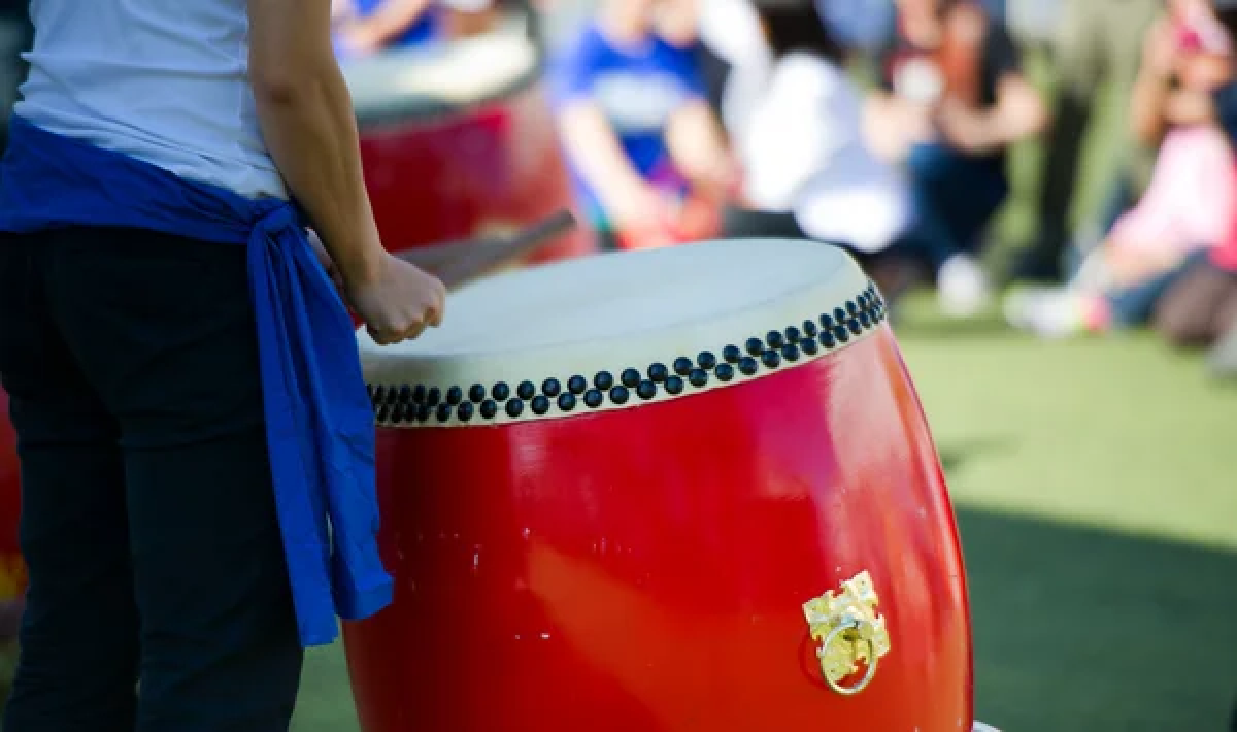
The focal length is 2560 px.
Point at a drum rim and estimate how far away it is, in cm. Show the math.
Location: (631, 380)
Edge pixels: (376, 421), (887, 318)
Apparent size = √((887 − 376)² + (421 − 318)²) = 521 px
Physical size ≈ 56.6 cm
Depth = focal length × physical size ÷ apparent size = 2560 × 56.6 ÷ 521 = 278.1 cm
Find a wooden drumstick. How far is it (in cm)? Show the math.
Location: (485, 250)
Edge pixels: (396, 256), (574, 225)
Apparent size = √((574 − 396)² + (256 − 225)²) = 181 px
Physical size ≈ 21.7 cm
Depth = focal length × physical size ÷ apparent size = 2560 × 21.7 ÷ 181 = 306.9 cm
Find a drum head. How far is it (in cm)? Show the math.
Location: (623, 330)
Edge pixels: (368, 380), (871, 285)
Apparent size = √((871 − 368)² + (380 − 285)²) = 512 px
Physical size ≈ 56.9 cm
Depth = focal length × physical size ÷ apparent size = 2560 × 56.9 ÷ 512 = 284.5 cm
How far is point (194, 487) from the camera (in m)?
2.525
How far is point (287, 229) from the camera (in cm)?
258.0
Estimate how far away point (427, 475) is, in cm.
279.1
